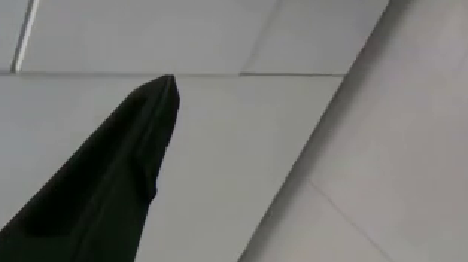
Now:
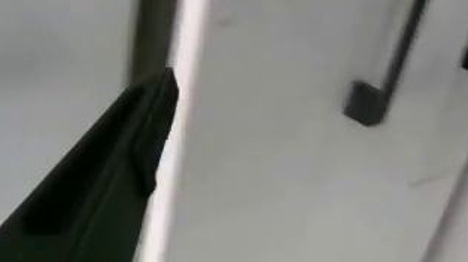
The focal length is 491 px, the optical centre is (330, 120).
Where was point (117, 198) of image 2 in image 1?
on the gripper
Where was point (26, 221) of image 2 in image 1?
on the gripper
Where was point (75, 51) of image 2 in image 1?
out of view
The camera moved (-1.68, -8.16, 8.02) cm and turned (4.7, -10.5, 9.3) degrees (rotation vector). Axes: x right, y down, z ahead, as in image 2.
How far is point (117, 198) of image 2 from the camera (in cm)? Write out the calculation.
Same point in image 1: it moves with the camera, so can't triangulate
Depth by eye ~ 9.1 cm
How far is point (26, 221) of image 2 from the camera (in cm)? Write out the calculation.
Same point in image 1: it moves with the camera, so can't triangulate
Depth by eye ~ 7.9 cm
